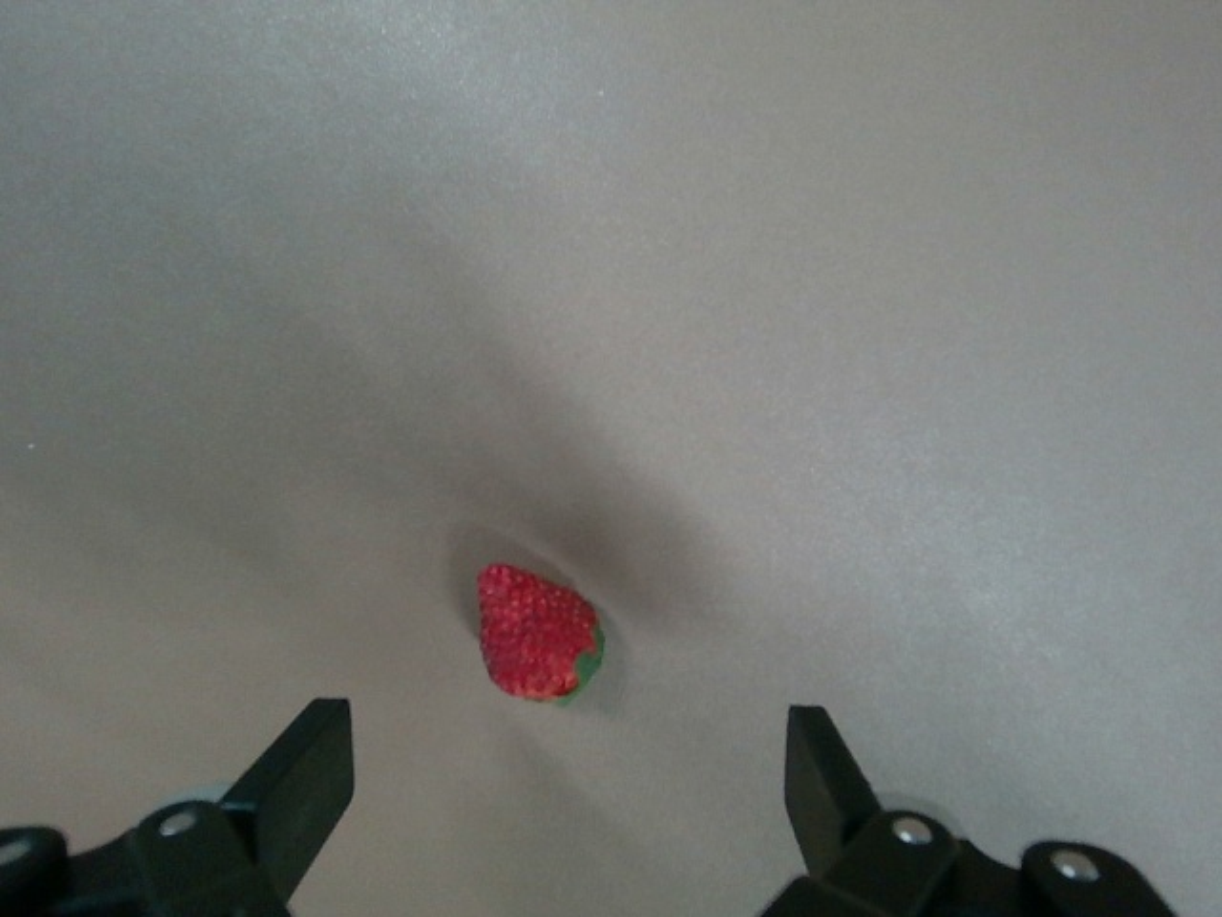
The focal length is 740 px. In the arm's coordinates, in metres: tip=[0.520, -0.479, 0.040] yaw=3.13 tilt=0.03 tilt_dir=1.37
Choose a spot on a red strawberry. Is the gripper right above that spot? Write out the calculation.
Red strawberry: at (541, 639)
Spot straight below the gripper: (577, 696)
Error right in the image: about -0.009 m
Error up in the image: about 0.016 m
Image right, in the arm's axes = (cos(yaw), sin(yaw)) = (cos(3.13), sin(3.13)) = (-1.000, 0.012)
Image up, in the arm's axes = (-sin(yaw), cos(yaw)) = (-0.012, -1.000)
Move = error right * image right + error up * image up = -0.009 * (-1.000, 0.012) + 0.016 * (-0.012, -1.000) = (0.009, -0.016) m
Goal = tip + move = (0.520, -0.479) + (0.009, -0.016) = (0.529, -0.495) m
Distance to move = sqrt(0.009^2 + (-0.016)^2) = 0.018 m
Lined up (within 0.02 m)? 0.018 < 0.02, so yes
